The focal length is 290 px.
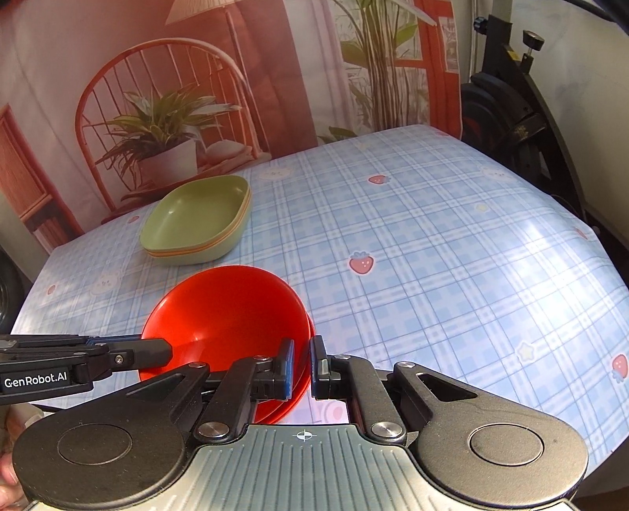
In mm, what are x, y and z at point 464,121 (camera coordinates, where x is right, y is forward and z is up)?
(492, 701, 463)

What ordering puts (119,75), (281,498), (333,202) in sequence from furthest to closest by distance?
1. (119,75)
2. (333,202)
3. (281,498)

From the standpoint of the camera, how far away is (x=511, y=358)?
193 millimetres

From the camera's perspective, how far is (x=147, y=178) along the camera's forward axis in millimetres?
601

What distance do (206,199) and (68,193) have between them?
1.593ft

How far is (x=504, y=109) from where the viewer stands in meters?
0.52

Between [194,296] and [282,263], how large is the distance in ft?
0.48

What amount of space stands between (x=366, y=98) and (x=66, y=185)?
76.2 cm

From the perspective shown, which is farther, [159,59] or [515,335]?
[159,59]

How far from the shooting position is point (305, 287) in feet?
0.97

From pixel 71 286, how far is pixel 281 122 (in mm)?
546

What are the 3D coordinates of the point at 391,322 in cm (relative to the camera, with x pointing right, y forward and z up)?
(7.8, 24.6, -4.2)

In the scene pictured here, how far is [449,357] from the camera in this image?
211mm

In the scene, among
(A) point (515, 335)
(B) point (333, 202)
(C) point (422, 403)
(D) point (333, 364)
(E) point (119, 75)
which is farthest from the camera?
(E) point (119, 75)

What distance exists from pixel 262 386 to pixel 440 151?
47.8 centimetres

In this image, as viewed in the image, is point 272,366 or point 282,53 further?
point 282,53

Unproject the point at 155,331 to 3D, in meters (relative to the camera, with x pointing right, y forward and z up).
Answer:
(-0.097, 0.175, -0.038)

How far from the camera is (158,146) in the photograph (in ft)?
1.81

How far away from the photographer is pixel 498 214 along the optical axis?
29.9 centimetres

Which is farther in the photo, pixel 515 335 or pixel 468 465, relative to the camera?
pixel 515 335

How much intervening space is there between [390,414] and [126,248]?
0.50 meters

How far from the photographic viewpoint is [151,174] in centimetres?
59.5

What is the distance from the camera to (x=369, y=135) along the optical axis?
1.696 ft
